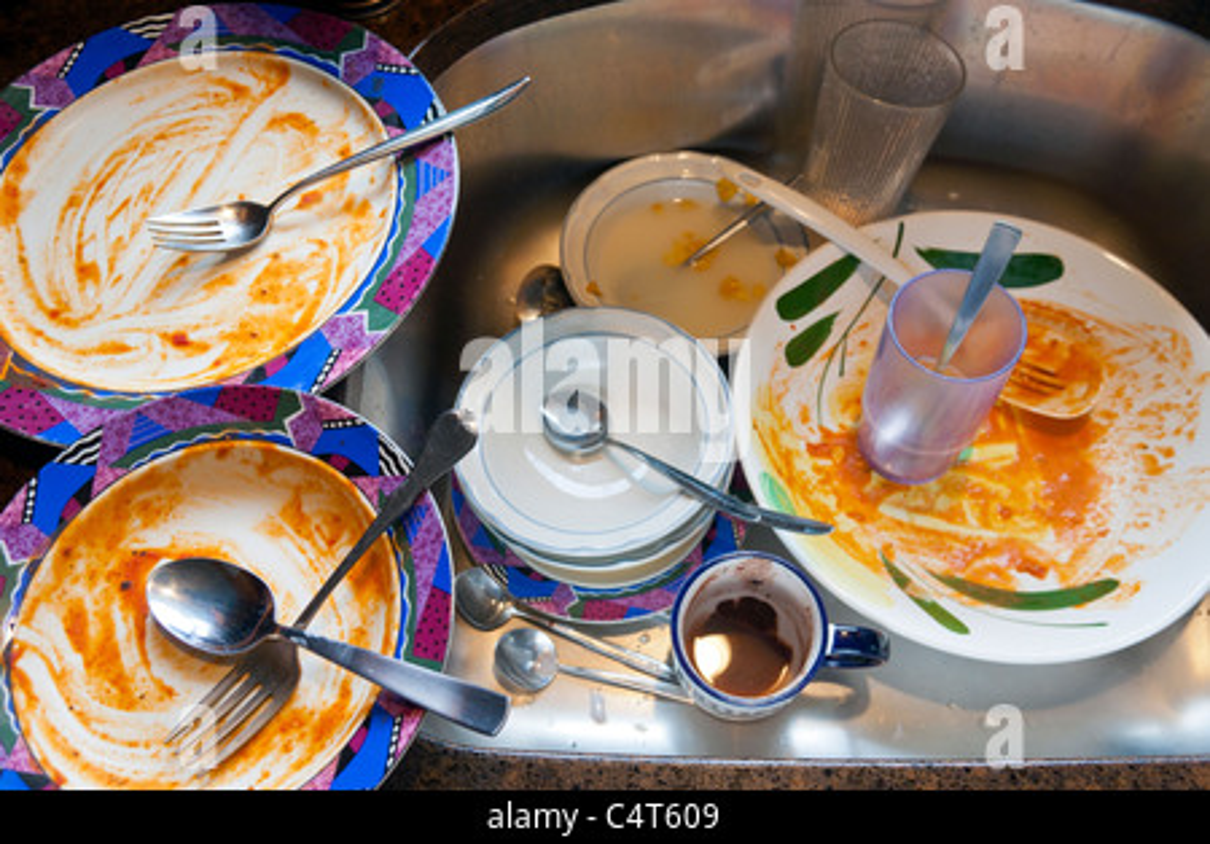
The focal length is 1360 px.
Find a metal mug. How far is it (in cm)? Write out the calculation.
Location: (759, 635)
Edges: (670, 630), (888, 646)
Span in pixels = √((888 − 670)² + (646 − 630)²) = 219 px
Physical span ≈ 10.5 cm
Distance from the camera = focal length × physical span / span in pixels = 1360 × 10.5 / 219 = 65.2 cm
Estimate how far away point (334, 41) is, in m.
0.75
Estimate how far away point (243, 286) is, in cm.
71.1
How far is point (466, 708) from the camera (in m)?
0.59
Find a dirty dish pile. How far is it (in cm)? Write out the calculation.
Location: (609, 482)
Edges: (568, 581), (627, 310)
Span in pixels = √((627 − 568)² + (581 − 310)²) = 277 px
Physical span ≈ 14.1 cm
Distance from the camera = focal length × physical span / span in pixels = 1360 × 14.1 / 277 = 69.2 cm
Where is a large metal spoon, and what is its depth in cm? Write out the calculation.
Location: (251, 622)
Edges: (149, 581), (506, 719)
Span in pixels = √((506 − 149)² + (719 − 581)²) = 383 px
Physical span ≈ 17.6 cm
Distance from the camera = focal length × physical span / span in pixels = 1360 × 17.6 / 383 = 62.5 cm
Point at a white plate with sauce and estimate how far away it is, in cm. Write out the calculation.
Location: (665, 235)
Edges: (566, 221), (791, 264)
Span in pixels = √((791 − 566)² + (264 − 221)²) = 229 px
Physical span ≈ 13.7 cm
Distance from the camera = focal length × physical span / span in pixels = 1360 × 13.7 / 229 = 81.4 cm
